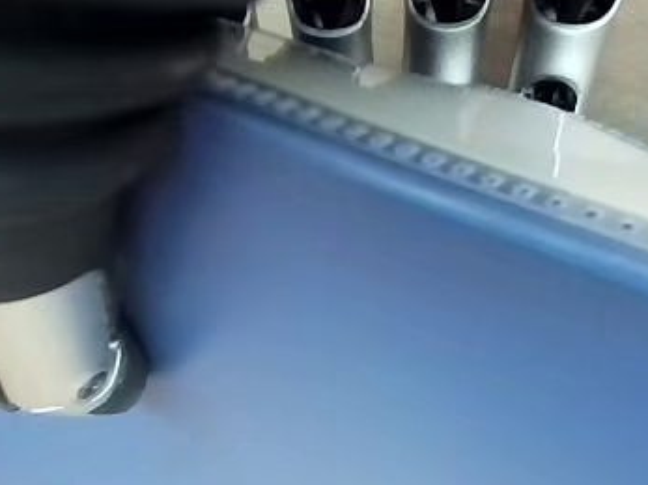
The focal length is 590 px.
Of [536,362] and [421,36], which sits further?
[421,36]

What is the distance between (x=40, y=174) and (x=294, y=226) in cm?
3.3

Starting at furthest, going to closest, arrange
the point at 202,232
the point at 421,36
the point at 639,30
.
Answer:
the point at 639,30 > the point at 421,36 > the point at 202,232

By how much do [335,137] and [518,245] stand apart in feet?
0.087

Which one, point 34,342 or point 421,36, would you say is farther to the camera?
point 421,36

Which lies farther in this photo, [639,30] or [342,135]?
[639,30]

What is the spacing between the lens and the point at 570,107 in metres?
0.117

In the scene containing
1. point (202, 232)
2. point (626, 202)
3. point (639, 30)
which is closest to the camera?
point (626, 202)

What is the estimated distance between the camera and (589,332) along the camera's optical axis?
7.3 centimetres

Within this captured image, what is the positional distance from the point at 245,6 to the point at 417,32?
54mm

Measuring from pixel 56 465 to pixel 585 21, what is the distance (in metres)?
0.150

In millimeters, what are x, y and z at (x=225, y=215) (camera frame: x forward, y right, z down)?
(88, -15, -4)

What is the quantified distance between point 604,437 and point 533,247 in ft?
0.093

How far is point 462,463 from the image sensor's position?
0.293 feet

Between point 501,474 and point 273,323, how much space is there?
4.1cm

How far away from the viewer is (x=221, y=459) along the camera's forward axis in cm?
11.4

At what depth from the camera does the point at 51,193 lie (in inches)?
2.84

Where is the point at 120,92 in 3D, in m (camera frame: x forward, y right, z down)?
(0.065, -0.023, -0.017)

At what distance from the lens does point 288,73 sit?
0.082m

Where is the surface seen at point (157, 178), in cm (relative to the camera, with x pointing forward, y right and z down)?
(9.0, -2.6, -1.0)

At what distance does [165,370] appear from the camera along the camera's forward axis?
110 mm

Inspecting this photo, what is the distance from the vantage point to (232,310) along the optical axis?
97mm

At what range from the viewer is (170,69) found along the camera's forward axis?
67 millimetres
